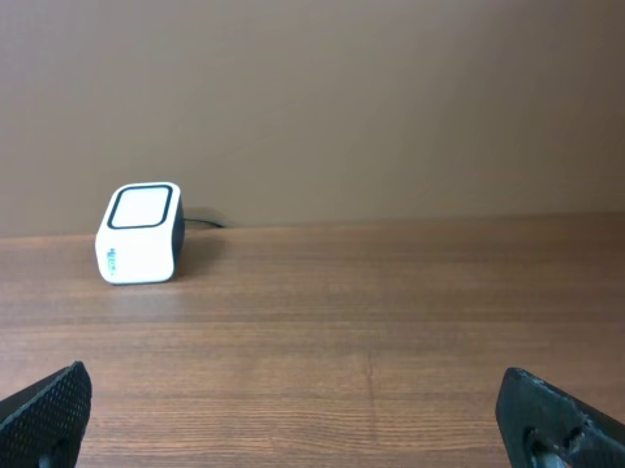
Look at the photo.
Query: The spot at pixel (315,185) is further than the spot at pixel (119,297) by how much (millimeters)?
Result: 142
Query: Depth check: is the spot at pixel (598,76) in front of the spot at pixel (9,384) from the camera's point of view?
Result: nope
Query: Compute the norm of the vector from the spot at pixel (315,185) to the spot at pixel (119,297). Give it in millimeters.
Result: 303
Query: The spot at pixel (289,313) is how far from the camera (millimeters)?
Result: 436
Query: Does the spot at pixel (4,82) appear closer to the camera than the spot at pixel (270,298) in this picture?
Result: nope
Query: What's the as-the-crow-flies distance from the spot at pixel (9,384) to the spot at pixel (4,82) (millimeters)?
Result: 411
